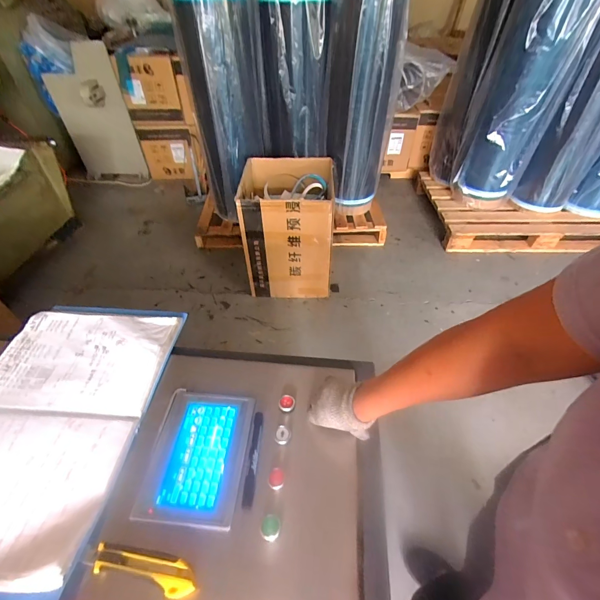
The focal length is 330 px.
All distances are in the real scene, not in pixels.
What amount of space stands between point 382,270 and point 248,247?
2.626ft

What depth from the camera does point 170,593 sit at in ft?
1.289

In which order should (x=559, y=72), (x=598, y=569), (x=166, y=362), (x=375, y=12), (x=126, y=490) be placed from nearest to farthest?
1. (x=598, y=569)
2. (x=126, y=490)
3. (x=166, y=362)
4. (x=375, y=12)
5. (x=559, y=72)

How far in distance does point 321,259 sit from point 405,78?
1716 millimetres

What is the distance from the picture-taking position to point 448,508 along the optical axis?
1099mm

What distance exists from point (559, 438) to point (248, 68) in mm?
1954

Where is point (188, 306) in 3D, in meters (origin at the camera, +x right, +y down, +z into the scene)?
(-0.602, 0.034, 1.753)

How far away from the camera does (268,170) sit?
5.664 feet

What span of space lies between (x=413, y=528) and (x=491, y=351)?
3.443 feet

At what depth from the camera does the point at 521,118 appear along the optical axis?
2.031 metres

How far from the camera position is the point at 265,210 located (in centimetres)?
141.4

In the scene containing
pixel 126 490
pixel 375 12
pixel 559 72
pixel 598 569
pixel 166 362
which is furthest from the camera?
pixel 559 72

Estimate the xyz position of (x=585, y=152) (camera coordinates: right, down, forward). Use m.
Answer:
(1.836, -0.950, 2.088)

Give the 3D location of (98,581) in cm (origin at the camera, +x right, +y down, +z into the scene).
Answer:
(-25.6, 35.7, 41.3)

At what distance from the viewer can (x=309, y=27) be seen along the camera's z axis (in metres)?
1.512

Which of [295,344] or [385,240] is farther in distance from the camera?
[385,240]

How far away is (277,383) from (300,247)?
42.08 inches

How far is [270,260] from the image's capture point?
5.260ft

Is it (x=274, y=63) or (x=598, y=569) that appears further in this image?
(x=274, y=63)

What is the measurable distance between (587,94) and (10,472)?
3.018 m

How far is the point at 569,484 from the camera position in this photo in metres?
0.203

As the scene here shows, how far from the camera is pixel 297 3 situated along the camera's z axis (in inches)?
58.50
